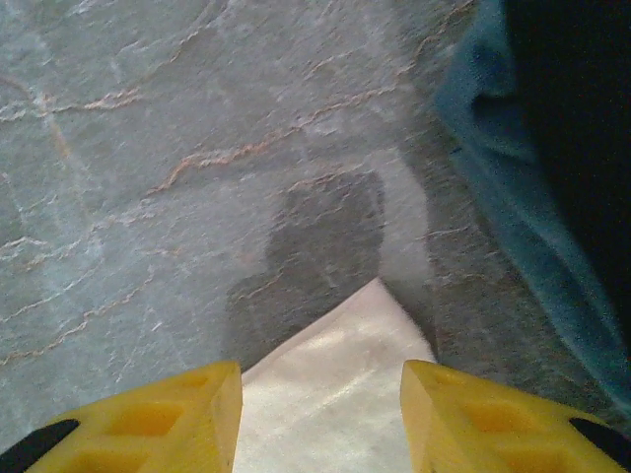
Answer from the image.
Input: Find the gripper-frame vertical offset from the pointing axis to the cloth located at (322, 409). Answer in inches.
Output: 1.1 inches down
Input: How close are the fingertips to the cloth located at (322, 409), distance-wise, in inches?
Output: 1.2 inches
